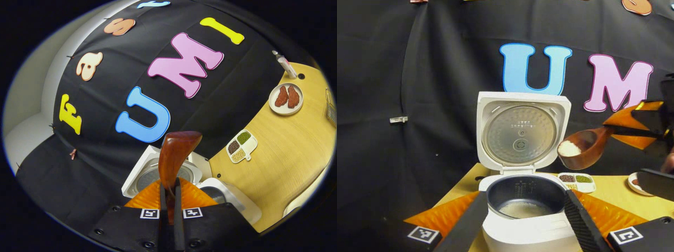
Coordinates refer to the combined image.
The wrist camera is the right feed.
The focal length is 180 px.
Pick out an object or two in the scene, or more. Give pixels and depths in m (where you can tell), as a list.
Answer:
- wooden spoon (585, 147)
- dark inner pot (526, 194): 0.508 m

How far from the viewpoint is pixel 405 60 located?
784 millimetres

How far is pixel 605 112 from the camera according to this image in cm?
74.8

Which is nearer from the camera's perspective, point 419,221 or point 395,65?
point 419,221

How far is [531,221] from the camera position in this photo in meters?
0.290

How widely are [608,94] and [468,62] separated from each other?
2.224ft

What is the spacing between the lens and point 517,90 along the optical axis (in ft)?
2.567

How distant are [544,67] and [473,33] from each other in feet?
1.287

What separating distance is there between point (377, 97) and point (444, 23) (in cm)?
53.0

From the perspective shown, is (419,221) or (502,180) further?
(502,180)

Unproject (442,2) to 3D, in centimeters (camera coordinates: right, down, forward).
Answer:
(-36.5, -74.0, 70.9)

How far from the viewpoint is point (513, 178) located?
0.486m

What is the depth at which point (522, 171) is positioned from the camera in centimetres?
51.4

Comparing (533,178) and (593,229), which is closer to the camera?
(593,229)

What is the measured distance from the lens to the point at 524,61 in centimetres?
74.3

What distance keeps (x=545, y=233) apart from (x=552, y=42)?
792 millimetres

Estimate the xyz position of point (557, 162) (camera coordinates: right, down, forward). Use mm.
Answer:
(250, 206, 840)

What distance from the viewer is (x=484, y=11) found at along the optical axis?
0.698 m
